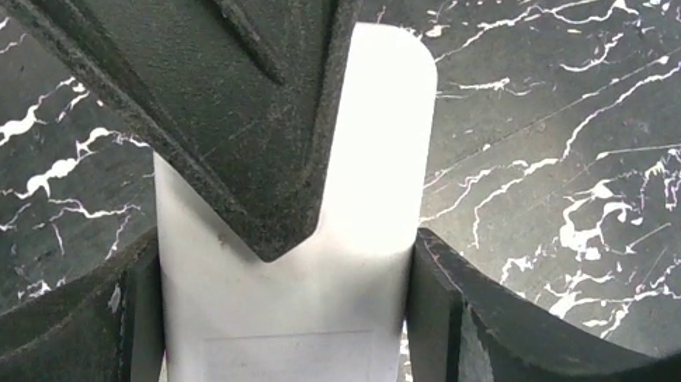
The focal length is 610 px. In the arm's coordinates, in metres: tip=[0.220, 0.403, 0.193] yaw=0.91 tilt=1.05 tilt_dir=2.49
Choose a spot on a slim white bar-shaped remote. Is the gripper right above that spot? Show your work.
Slim white bar-shaped remote: pixel (284, 326)
Where the gripper would land: (289, 239)
Gap right in the image ≈ 0.001 m
Gap up in the image ≈ -0.019 m
Image right, in the arm's axes = (cos(yaw), sin(yaw)) = (cos(0.91), sin(0.91)) = (0.614, 0.790)
Image up, in the arm's axes = (-sin(yaw), cos(yaw)) = (-0.790, 0.614)
Move = gap right × image right + gap up × image up = 0.001 × (0.614, 0.790) + (-0.019) × (-0.790, 0.614) = (0.016, -0.011) m
Target = tip + move = (0.220, 0.403) + (0.016, -0.011) = (0.236, 0.392) m
Distance to move = √(0.016² + (-0.011)²) = 0.019 m
Lined up (within 0.02 m)? 0.019 < 0.02, so yes
